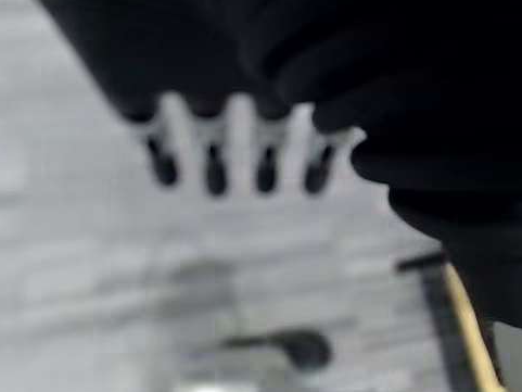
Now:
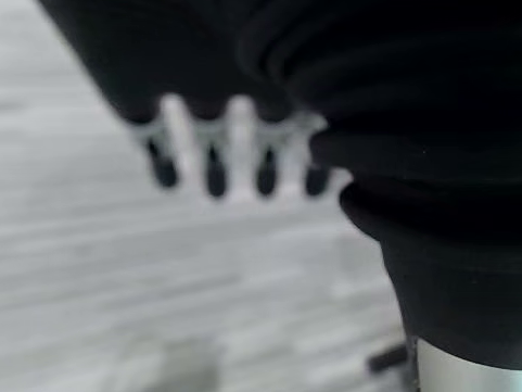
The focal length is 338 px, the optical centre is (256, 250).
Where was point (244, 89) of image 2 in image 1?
on the gripper
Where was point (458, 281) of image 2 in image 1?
on the gripper
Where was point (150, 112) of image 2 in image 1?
on the gripper
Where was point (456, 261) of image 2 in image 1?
on the gripper
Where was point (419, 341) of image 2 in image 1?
on the gripper
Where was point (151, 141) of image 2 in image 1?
on the gripper
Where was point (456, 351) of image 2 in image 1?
on the gripper
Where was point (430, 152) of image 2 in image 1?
on the gripper
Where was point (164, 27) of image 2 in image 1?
on the gripper
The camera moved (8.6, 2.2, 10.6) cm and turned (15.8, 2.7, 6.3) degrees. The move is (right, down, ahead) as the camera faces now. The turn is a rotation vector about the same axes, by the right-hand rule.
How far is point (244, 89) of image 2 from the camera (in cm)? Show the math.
Match in image 1: it moves with the camera, so can't triangulate
Depth ~ 11.2 cm
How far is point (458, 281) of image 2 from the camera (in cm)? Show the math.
Match in image 1: it moves with the camera, so can't triangulate
Depth ~ 7.4 cm
